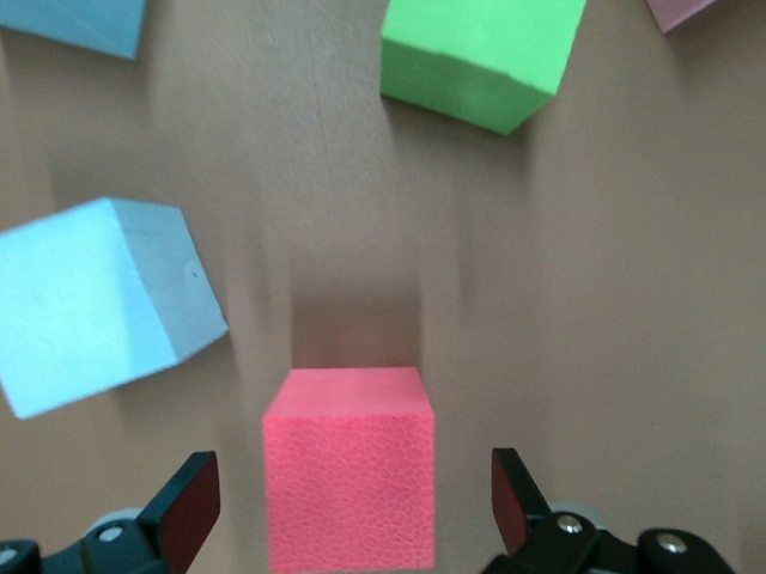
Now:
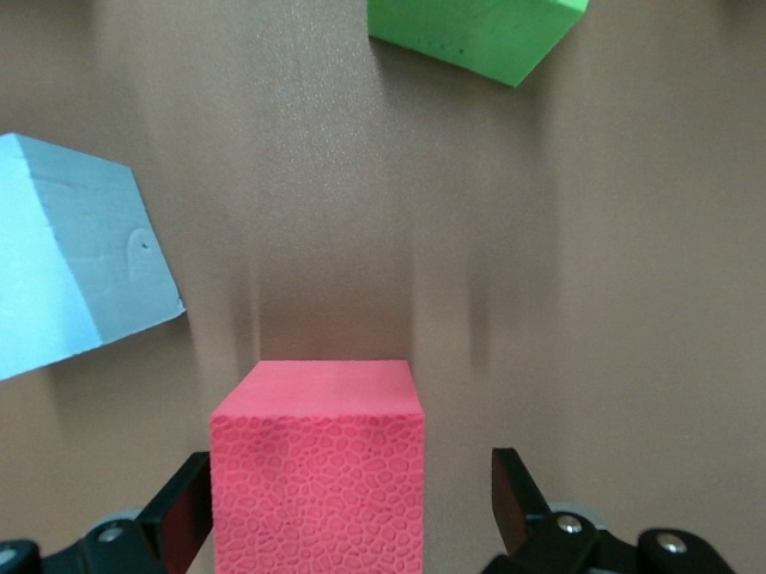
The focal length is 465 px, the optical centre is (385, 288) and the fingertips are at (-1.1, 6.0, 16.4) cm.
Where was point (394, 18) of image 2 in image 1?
[402, 85]
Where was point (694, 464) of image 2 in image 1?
[664, 452]
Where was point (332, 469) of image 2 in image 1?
[361, 458]
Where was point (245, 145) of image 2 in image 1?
[277, 187]
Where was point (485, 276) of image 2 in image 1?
[481, 294]
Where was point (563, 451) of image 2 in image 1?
[550, 443]
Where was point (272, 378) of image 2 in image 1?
[306, 384]
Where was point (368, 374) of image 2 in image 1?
[385, 380]
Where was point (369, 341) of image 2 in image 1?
[384, 351]
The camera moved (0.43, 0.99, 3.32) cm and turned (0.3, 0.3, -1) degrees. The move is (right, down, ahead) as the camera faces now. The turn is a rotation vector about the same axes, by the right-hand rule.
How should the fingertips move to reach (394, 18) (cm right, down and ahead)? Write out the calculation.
In image 1: (402, 85)
Lens distortion: small
With the camera's turn undone = (402, 85) rotated by (-0.3, -0.3, 1) degrees = (403, 88)
Disparity in y = 88 − 18 = 70 px
Pixels from centre = 88 − 288 = -200 px
Depth = (focal length × move down − pixels from centre × move ahead) ÷ disparity = (465 × 0.99 − (-200) × 3.32) ÷ 70 = (460.35 − (-664)) ÷ 70 = 1124.35 ÷ 70 = 16.1 cm
Right of the camera = (x − centre x) × depth ÷ focal length = (394 − 385) × 16.1 ÷ 465 = 0.3 cm
Down from the camera = (y − centre y) × depth ÷ focal length = (18 − 288) × 16.1 ÷ 465 = -9.3 cm
Offset = (right, down, depth) − fingertips = (0.3, -9.3, 16.1) − (-1.1, 6.0, 16.4) = (1.4, -15.3, -0.3) cm
Between the fingers? no
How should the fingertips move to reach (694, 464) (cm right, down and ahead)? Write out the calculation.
In image 1: (664, 452)
Lens distortion: small
With the camera's turn undone = (664, 452) rotated by (-0.3, -0.3, 1) degrees = (658, 459)
Disparity in x = 658 − 694 = -36 px
Pixels from centre = 658 − 385 = 273 px
Depth = (focal length × move right − pixels from centre × move ahead) ÷ disparity = (465 × 0.43 − 273 × 3.32) ÷ (-36) = (199.95 − 906.36) ÷ (-36) = -706.41 ÷ (-36) = 19.6 cm
Right of the camera ≈ 13.2 cm
Down from the camera ≈ 7.5 cm
Offset = (right, down, depth) − fingertips = (13.2, 7.5, 19.6) − (-1.1, 6.0, 16.4) = (14.3, 1.5, 3.2) cm
Between the fingers? no
